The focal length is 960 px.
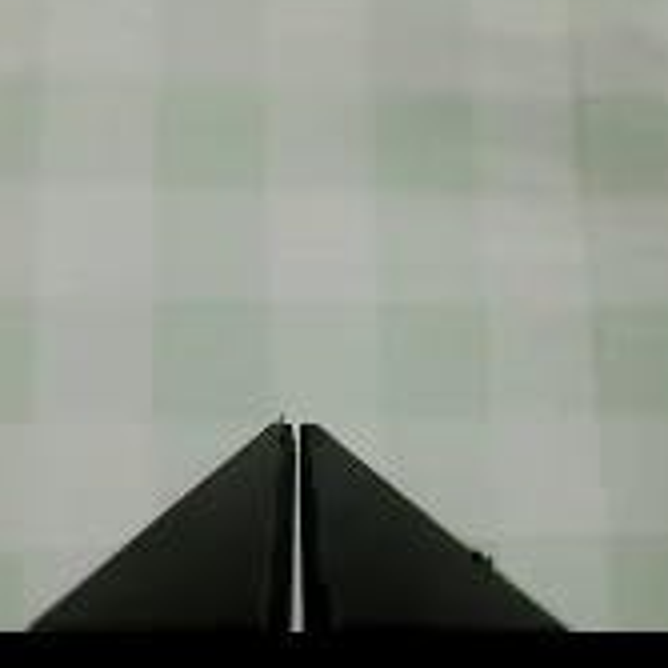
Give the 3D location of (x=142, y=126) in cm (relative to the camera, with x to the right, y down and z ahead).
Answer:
(-6.6, -7.2, 32.9)

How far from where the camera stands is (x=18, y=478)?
11.98 inches

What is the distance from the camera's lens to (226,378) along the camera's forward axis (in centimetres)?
32.0

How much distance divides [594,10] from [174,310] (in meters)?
0.19

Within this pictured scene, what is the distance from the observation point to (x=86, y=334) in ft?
1.03

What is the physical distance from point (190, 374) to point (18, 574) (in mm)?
82

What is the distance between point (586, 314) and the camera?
0.34 metres

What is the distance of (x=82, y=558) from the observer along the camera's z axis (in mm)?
303

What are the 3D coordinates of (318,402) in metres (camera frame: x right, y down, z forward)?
(-0.005, 0.023, 0.323)

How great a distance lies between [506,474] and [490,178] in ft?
0.34

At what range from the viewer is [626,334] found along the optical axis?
0.34 metres

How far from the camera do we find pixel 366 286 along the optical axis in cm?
33.3

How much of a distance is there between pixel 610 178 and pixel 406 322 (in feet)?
0.31

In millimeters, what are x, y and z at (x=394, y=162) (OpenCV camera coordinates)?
(21, -61, 341)

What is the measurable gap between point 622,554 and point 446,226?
0.419 feet

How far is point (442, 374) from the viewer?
332mm

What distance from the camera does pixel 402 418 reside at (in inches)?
12.87

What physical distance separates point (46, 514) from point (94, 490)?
0.054 ft
